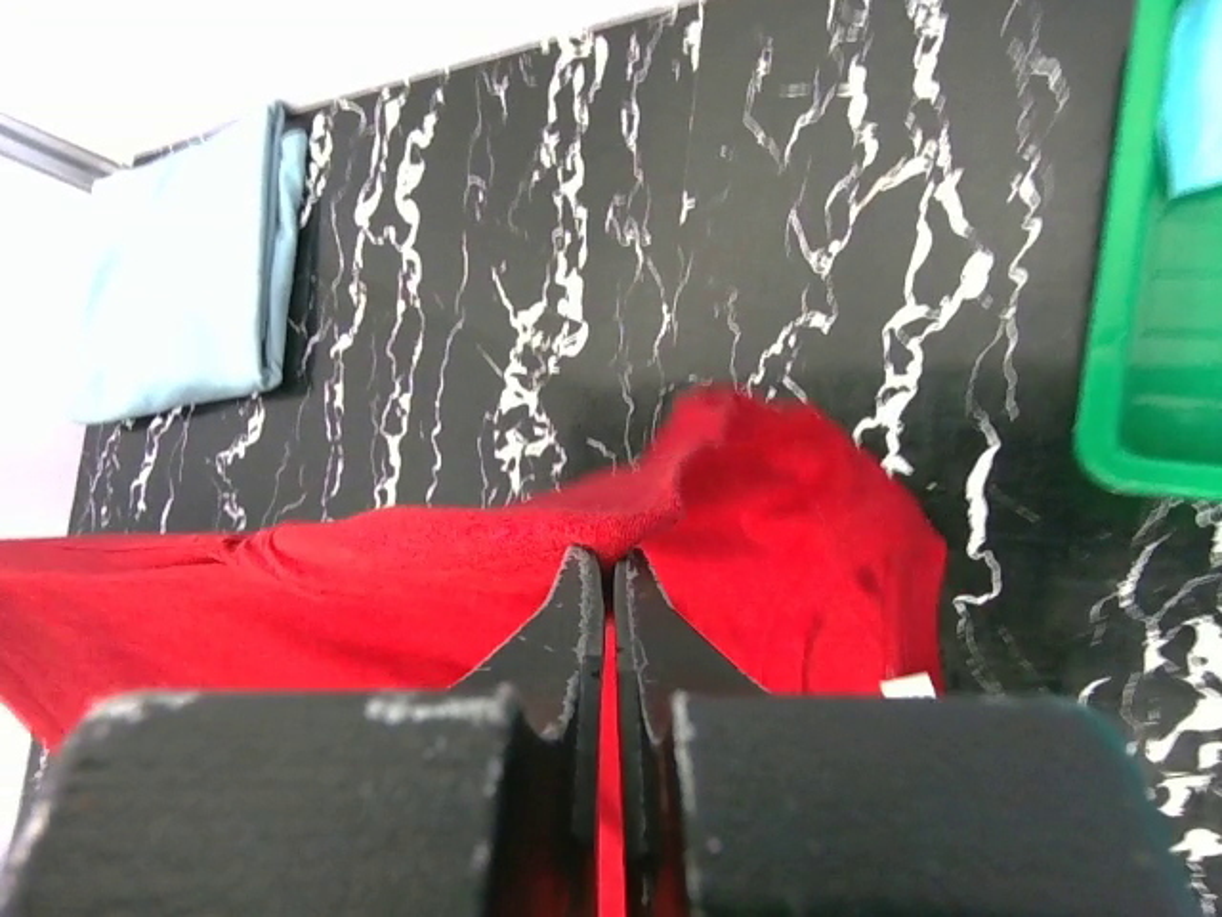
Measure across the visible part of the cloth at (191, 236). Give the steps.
Actual size ≈ 22.5 cm
Opposite edges: (173, 408), (202, 142)
Size in the image = √((202 − 173)² + (408 − 142)²) = 268 px
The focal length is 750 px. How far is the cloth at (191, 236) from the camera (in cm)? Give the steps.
Depth = focal length × actual size / size in the image = 750 × 22.5 / 268 = 63.0 cm
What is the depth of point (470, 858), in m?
0.032
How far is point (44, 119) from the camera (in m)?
0.652
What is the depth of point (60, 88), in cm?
60.3
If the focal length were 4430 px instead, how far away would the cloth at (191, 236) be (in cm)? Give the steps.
Depth = focal length × actual size / size in the image = 4430 × 22.5 / 268 = 371.9 cm
